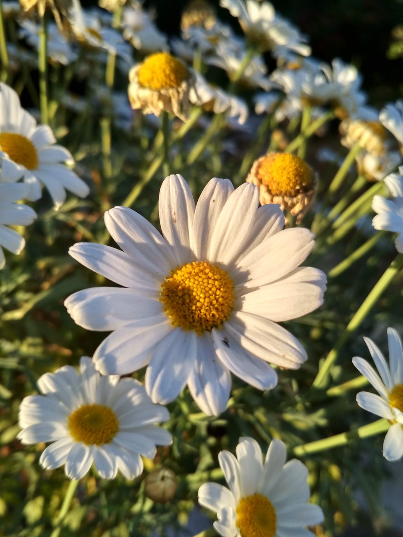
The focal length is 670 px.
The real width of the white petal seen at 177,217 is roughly 0.7 centimetres.
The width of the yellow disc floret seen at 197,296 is 1.5 centimetres.
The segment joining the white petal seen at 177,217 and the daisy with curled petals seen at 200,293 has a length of 1.7 centimetres.
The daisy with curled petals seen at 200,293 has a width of 4.9 centimetres.
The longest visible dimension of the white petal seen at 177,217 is 1.9 centimetres.
